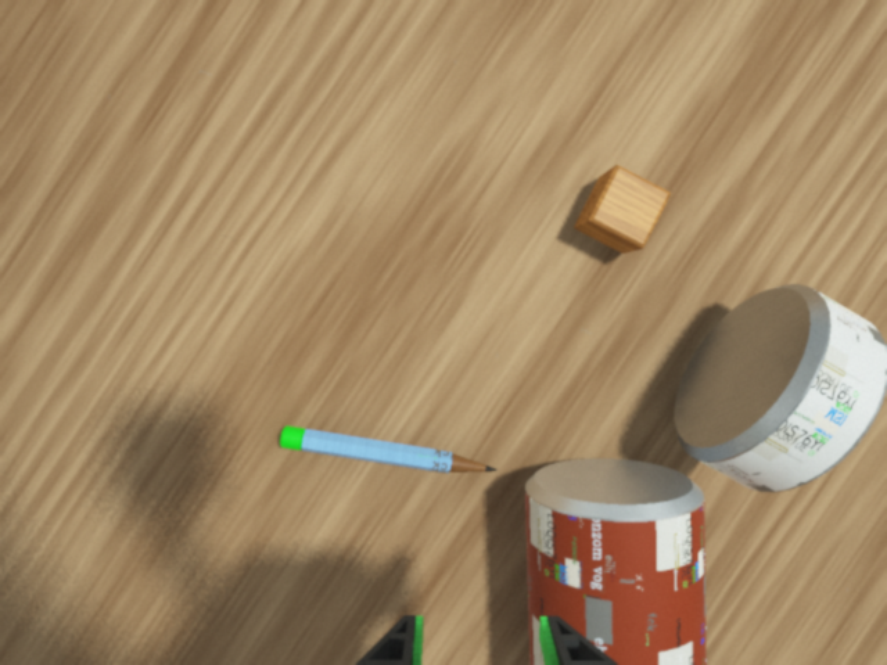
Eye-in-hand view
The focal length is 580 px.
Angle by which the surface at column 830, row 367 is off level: 12 degrees
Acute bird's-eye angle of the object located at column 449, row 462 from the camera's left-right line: 10 degrees
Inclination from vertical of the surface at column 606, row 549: 67 degrees
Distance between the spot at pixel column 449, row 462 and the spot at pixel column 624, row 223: 136 millimeters
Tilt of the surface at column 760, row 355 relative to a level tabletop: 90 degrees
